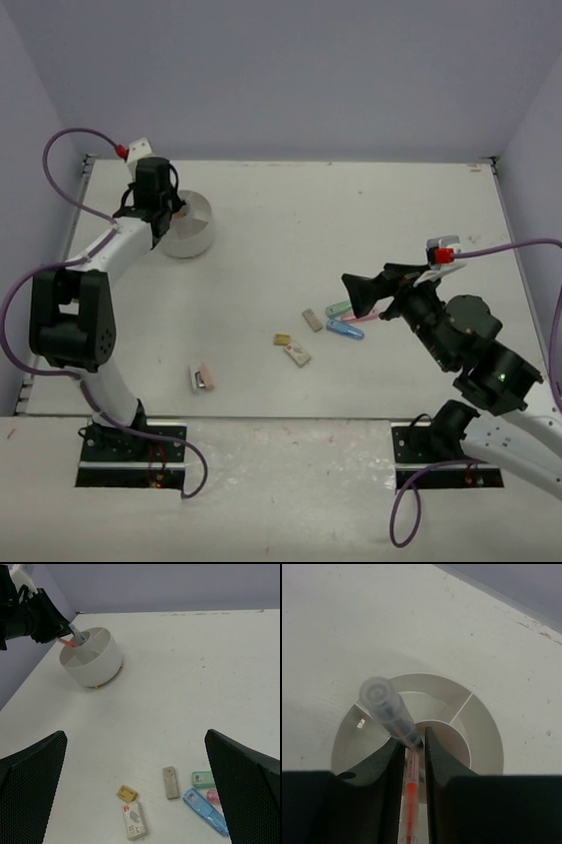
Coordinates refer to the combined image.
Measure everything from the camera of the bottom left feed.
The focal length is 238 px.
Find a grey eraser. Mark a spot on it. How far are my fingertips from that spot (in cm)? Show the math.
Where the fingertips would meet: at (135, 731), depth ≈ 14.9 cm
Grey eraser: at (169, 782), depth ≈ 41.0 cm
Forward = object depth - fingertip depth = 41.0 - 14.9 = 26.1 cm
Right of the fingertips ≈ 5.7 cm
Down from the fingertips ≈ 11.9 cm
Straight-line distance = sqrt(forward^2 + right^2 + down^2) = sqrt(26.1^2 + 5.7^2 + 11.9^2) = 29.2 cm
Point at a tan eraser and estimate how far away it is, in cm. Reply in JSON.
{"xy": [127, 793], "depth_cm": 42.3}
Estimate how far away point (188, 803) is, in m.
0.379
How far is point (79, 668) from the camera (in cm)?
56.1
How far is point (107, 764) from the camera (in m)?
0.486
